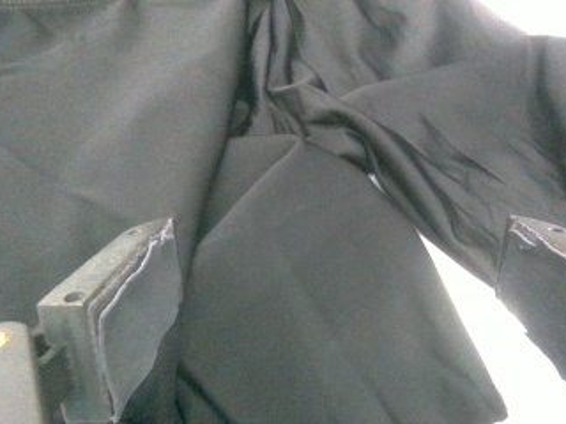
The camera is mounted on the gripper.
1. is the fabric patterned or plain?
plain, no print
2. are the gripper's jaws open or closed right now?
open
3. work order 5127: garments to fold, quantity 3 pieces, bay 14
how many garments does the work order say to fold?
3 pieces
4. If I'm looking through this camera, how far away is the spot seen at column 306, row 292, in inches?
About 5.8 inches
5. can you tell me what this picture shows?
a rumpled dark piece of fabric, maybe a garment, lies on a bright white surface with two gripper jaws at the sides of the view.
